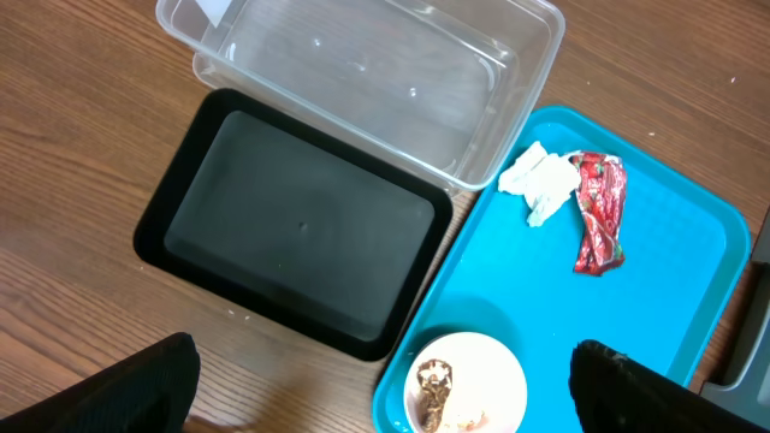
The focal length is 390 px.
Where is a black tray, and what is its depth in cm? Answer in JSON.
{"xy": [290, 223], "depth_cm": 41.3}
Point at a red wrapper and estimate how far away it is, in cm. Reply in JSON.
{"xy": [599, 194], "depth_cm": 42.3}
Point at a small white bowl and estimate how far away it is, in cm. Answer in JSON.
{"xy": [487, 373], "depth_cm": 40.0}
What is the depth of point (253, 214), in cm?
41.0
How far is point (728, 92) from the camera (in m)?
0.47
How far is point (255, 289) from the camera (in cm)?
40.6
